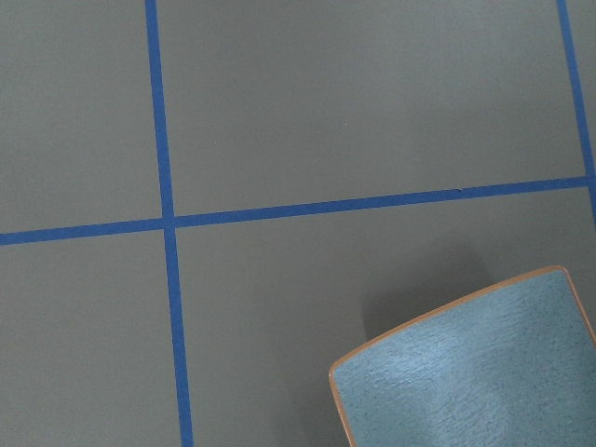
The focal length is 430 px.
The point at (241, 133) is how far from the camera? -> 0.393 metres
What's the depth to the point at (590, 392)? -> 0.342 metres
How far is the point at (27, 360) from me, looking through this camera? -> 0.360 metres
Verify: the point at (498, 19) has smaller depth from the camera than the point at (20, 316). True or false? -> false
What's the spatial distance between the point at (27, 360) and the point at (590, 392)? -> 0.460 metres
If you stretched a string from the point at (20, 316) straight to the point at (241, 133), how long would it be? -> 0.245 metres
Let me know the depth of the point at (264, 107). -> 0.397 metres
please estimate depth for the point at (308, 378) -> 0.378 metres
